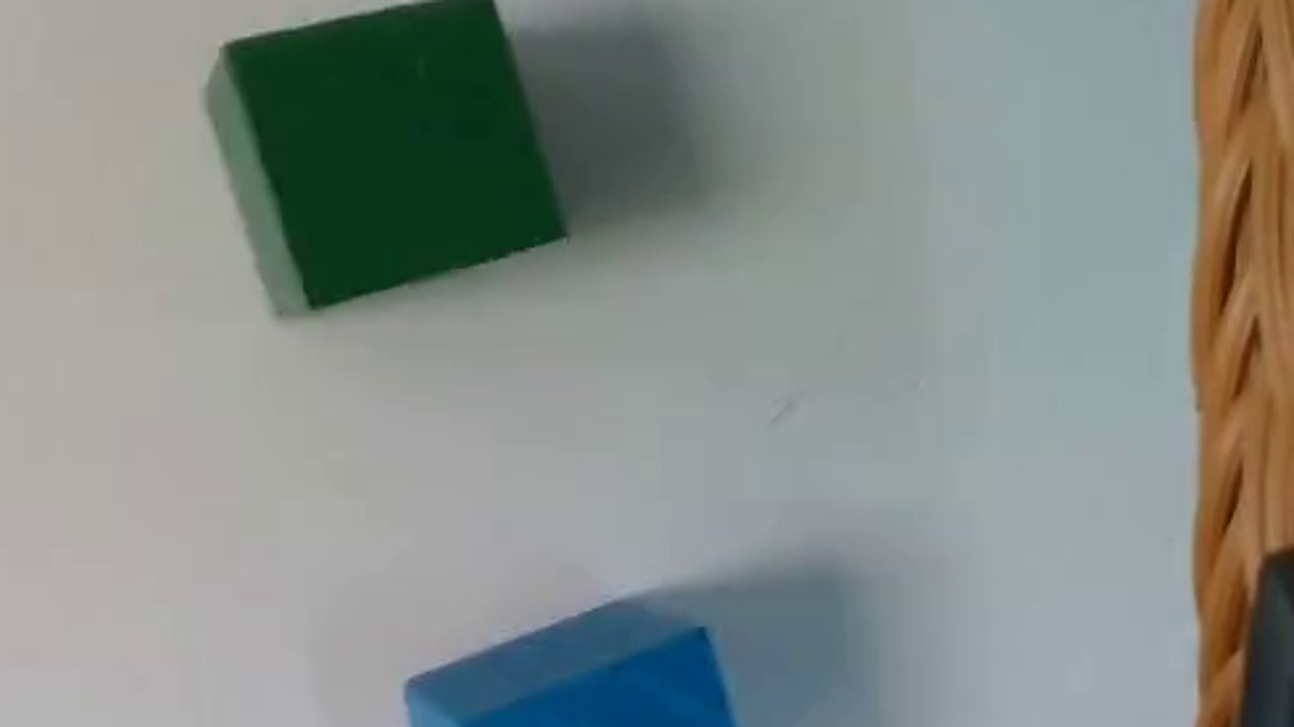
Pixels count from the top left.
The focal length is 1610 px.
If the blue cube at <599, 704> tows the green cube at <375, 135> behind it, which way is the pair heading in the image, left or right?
Right
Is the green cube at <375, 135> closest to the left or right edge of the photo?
Left
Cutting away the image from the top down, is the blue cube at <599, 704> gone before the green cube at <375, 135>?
No
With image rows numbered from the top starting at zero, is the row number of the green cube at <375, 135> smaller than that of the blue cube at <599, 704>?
Yes
